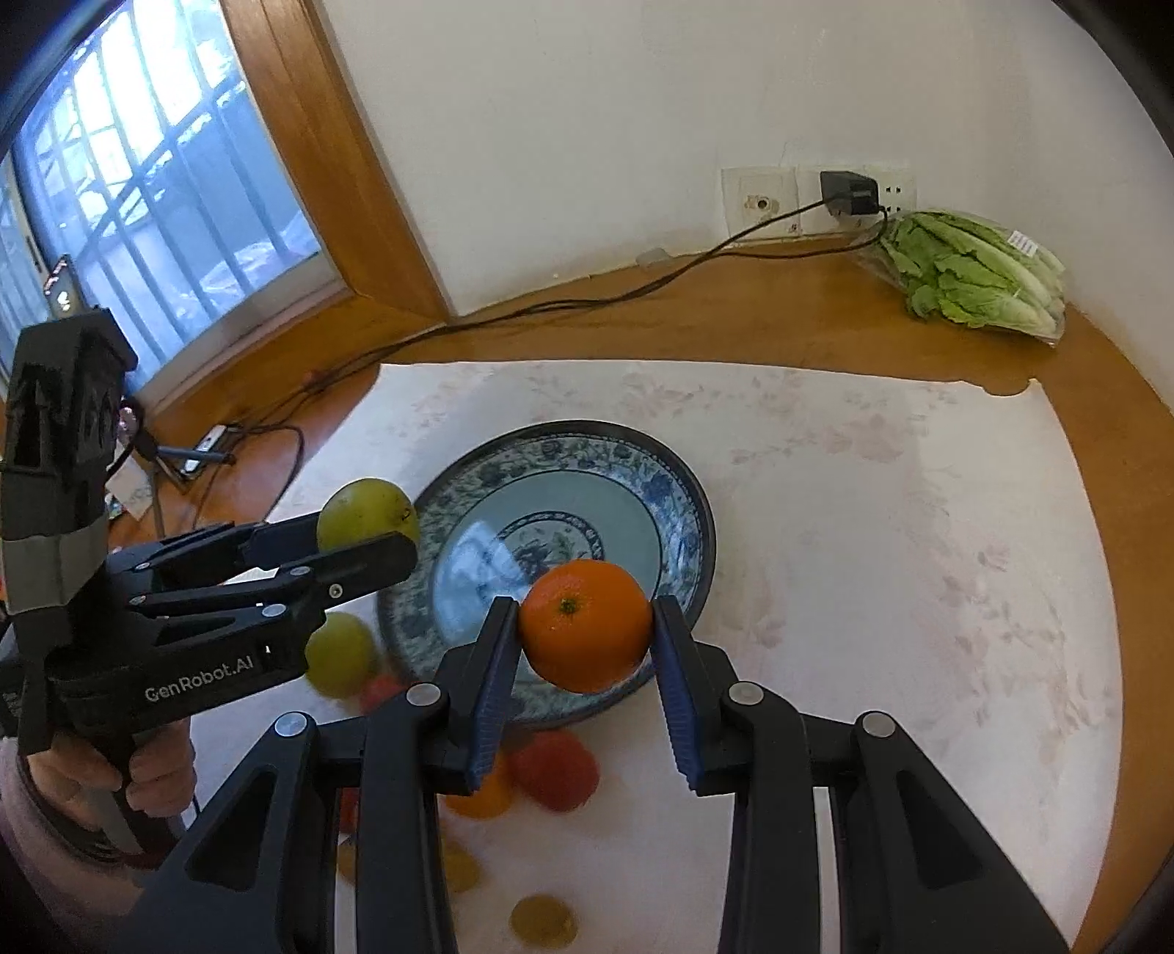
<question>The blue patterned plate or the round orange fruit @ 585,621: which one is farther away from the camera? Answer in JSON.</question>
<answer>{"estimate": "blue patterned plate"}</answer>
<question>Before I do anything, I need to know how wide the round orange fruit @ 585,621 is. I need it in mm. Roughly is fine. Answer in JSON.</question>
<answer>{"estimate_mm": 34}</answer>
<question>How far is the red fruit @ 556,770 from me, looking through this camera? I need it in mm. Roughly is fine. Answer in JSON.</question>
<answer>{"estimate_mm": 139}</answer>
